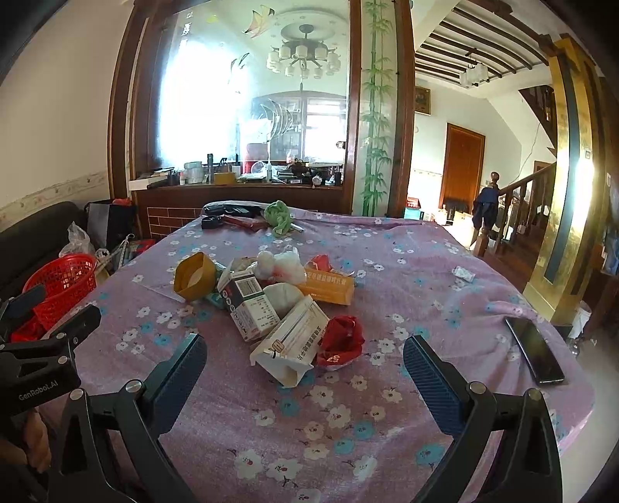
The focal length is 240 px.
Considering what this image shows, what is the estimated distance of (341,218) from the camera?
30.61 inches

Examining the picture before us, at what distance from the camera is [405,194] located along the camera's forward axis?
0.976 m

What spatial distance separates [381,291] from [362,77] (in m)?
1.085

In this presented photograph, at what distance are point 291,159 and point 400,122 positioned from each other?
22.35 inches

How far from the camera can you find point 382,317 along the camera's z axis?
331 mm

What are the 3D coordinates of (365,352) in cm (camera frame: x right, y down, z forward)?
(7.2, 10.2, 26.7)

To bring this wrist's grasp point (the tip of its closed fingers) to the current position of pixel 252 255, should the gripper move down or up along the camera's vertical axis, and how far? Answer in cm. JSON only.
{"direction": "up", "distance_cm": 6.2}

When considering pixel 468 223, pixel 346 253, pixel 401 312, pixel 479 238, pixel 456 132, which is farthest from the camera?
pixel 456 132

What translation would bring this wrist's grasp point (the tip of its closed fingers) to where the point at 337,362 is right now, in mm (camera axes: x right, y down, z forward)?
(31, 58, 90)

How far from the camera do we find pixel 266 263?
0.326 meters

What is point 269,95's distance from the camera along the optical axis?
959 millimetres

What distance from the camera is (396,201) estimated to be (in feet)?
3.333

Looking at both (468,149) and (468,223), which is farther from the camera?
(468,149)

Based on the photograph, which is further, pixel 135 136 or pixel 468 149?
pixel 468 149

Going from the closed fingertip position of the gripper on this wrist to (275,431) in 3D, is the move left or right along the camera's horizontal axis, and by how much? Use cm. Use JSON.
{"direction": "left", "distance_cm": 2.7}

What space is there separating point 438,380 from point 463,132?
5232 mm

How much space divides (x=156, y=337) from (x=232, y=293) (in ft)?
0.418

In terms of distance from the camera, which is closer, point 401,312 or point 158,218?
point 401,312

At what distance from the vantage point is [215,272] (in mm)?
341

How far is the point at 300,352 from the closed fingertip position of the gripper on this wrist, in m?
0.124

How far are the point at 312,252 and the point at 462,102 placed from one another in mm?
5107

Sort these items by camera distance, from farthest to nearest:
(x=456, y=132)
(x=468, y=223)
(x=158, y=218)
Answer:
(x=456, y=132) → (x=468, y=223) → (x=158, y=218)

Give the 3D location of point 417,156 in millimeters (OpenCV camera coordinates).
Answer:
(2106, -2086, 3750)

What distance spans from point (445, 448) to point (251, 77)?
1.435 meters

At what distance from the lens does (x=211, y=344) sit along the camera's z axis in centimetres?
26.1

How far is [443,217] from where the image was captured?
3892 millimetres

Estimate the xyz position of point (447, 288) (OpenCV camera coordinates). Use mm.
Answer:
(278, 42, 406)
